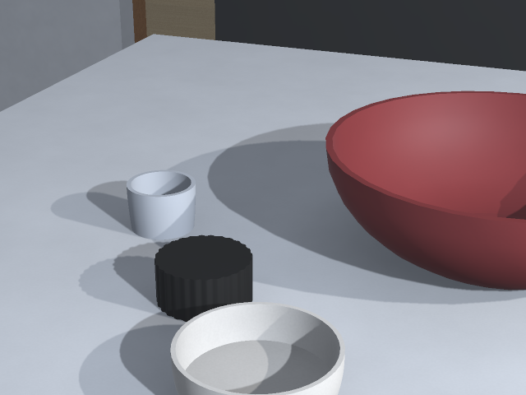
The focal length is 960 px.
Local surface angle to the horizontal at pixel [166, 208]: 88 deg
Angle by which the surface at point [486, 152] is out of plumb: 36 deg
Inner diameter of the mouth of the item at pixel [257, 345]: 5 cm
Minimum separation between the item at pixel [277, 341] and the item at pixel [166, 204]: 9 cm
